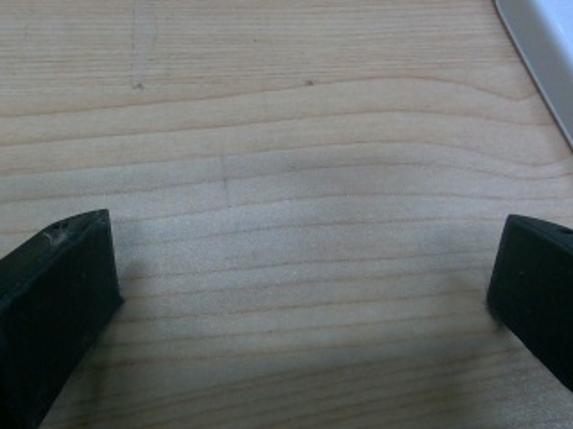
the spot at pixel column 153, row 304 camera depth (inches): 4
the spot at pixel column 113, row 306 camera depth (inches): 3
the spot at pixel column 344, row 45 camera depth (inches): 5
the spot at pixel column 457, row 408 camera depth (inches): 3
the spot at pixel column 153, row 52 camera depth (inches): 5
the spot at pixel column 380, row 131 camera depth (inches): 5
